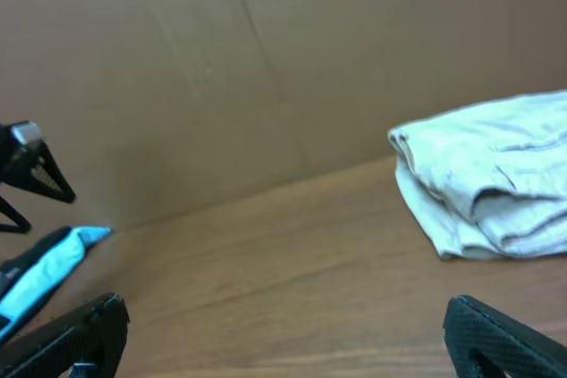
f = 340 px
### Left/right offset of the cloth at (511, 167) with respect to the end effector (millimetres)? Use signs: + is right.
234

